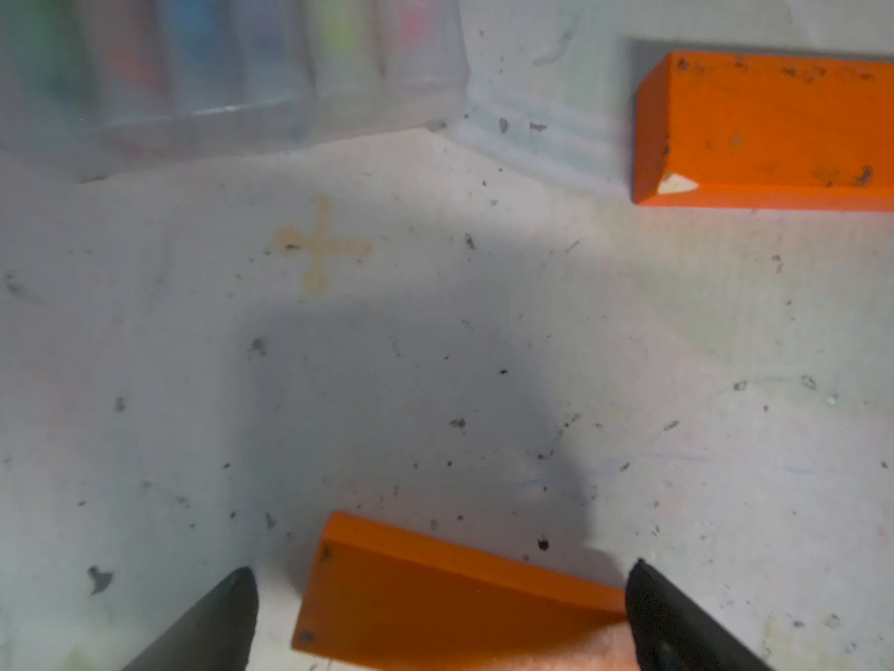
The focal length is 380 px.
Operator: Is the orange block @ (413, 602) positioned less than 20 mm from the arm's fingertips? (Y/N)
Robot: Y.
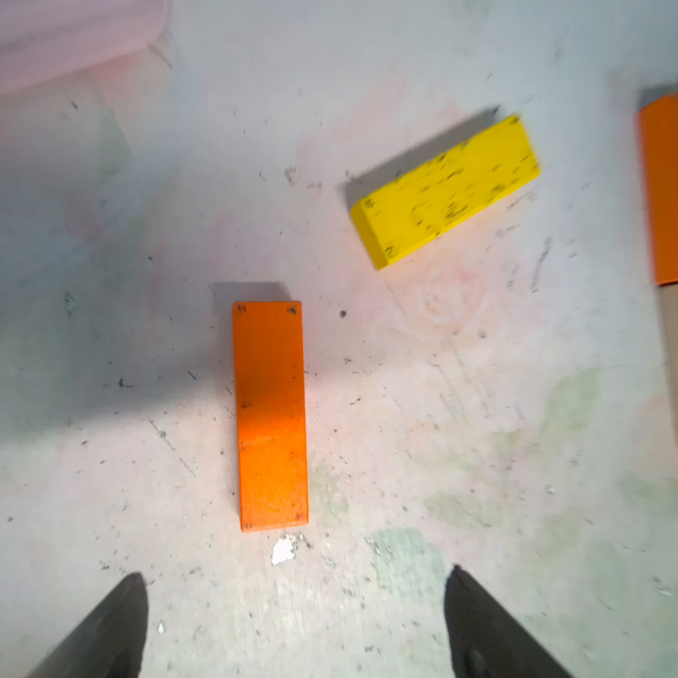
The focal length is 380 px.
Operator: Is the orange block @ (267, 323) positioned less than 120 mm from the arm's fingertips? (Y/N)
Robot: Y.
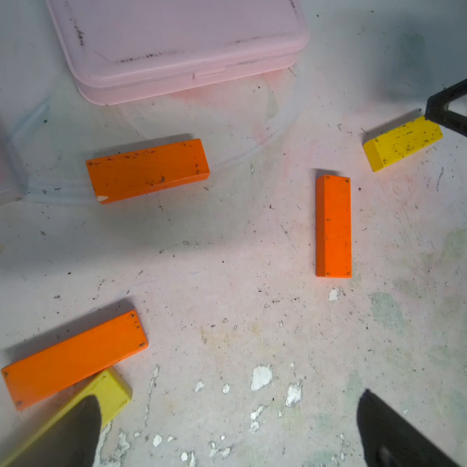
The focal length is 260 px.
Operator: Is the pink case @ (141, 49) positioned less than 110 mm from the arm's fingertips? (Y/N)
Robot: N.
